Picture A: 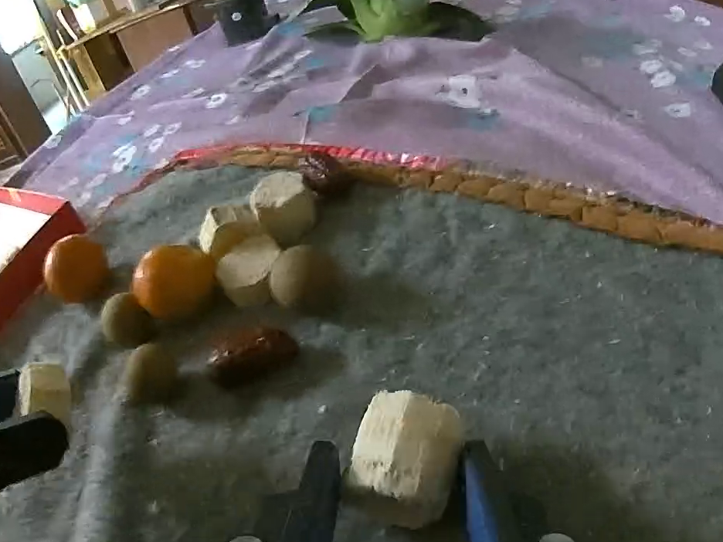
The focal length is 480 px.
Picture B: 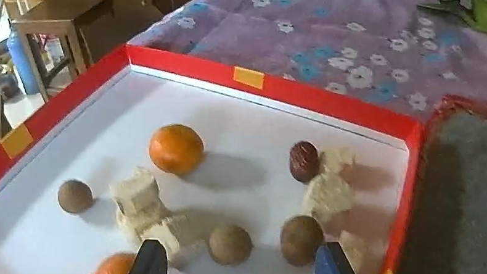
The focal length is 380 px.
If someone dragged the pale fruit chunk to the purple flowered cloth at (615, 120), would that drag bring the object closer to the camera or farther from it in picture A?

farther

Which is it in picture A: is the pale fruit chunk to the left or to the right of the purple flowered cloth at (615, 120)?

left

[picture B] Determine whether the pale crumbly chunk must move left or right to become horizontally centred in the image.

left

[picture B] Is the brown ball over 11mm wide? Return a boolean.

true

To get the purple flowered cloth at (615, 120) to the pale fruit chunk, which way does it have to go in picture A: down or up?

down

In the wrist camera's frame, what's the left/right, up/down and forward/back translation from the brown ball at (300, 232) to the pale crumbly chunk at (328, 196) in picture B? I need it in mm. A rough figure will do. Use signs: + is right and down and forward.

(16, -17, 9)

